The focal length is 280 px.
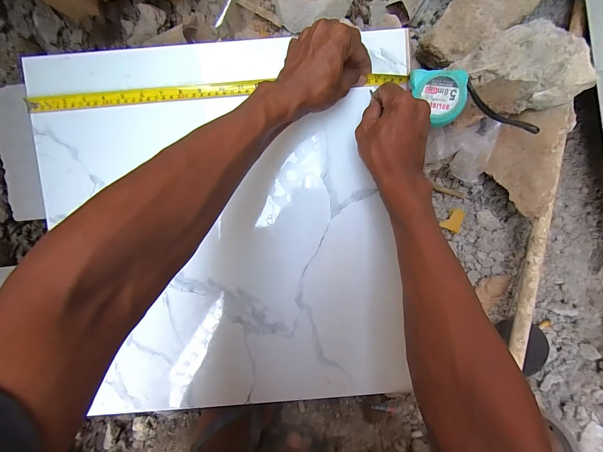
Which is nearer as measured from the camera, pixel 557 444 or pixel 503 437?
pixel 503 437

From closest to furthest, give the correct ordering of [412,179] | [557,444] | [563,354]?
[412,179] < [557,444] < [563,354]

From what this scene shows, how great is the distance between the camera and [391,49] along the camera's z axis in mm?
366

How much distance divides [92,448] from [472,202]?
0.826 m

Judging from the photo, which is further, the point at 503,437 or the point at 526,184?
the point at 526,184

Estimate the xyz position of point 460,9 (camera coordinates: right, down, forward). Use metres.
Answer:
(0.232, -0.316, 0.411)

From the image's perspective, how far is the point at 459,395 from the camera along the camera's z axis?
0.698 feet

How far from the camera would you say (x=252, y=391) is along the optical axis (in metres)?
0.409

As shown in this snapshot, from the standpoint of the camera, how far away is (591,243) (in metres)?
0.438

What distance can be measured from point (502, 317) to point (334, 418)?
0.335m

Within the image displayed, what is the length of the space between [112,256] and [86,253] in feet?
0.038

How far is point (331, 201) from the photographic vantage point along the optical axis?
1.264ft

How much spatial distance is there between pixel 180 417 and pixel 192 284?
0.872 ft

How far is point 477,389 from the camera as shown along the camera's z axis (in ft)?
0.684

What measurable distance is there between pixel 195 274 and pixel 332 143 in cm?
26.0

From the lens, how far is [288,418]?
49.6cm

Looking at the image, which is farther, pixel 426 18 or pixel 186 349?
pixel 426 18

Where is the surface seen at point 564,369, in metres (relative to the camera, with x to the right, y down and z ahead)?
(0.426, 0.233, 0.458)

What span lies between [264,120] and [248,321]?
276 mm

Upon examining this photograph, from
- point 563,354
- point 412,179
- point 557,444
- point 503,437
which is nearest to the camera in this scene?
point 503,437

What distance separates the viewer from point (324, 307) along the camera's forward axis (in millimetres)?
400

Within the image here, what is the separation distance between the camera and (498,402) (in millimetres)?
201

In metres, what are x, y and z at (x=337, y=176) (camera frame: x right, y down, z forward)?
(0.048, -0.067, 0.382)
